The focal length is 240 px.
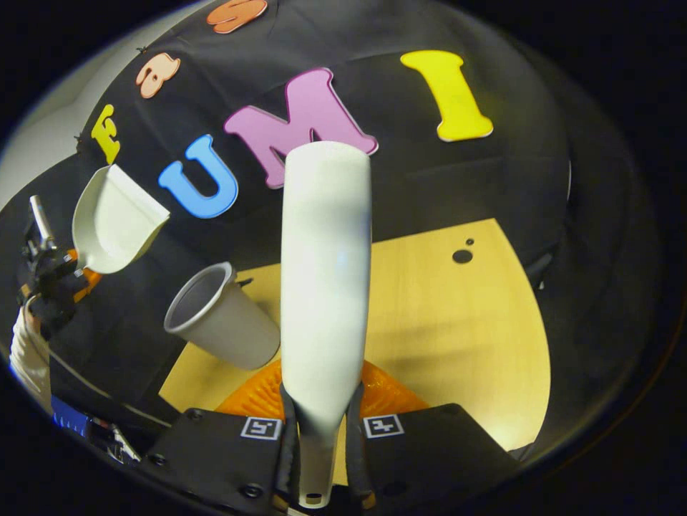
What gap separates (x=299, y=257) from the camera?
9.1cm

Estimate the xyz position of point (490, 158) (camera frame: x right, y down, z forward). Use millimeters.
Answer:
(416, -307, 478)

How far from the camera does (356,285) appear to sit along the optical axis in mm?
93

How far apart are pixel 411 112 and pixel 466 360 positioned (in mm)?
605

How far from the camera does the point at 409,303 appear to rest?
1.708 ft

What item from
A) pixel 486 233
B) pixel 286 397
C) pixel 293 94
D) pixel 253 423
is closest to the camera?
pixel 253 423

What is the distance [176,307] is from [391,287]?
0.556 m

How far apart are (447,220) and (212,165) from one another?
0.751 m

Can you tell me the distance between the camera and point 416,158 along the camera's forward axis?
20.54 inches

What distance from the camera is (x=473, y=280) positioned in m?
0.500

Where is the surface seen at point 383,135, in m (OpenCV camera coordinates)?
(0.108, -0.336, 0.480)

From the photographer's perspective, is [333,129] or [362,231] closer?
[362,231]

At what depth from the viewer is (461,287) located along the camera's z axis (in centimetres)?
50.0

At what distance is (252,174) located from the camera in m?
0.586

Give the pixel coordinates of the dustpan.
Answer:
(114, 218)

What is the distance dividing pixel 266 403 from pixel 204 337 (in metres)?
0.381

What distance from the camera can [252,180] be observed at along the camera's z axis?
23.57 inches

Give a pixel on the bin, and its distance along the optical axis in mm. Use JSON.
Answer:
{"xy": [221, 315], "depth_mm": 374}

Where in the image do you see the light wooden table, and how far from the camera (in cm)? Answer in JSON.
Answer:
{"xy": [450, 337], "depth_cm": 40.5}

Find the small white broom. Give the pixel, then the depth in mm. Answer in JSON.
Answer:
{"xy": [325, 265], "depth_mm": 88}
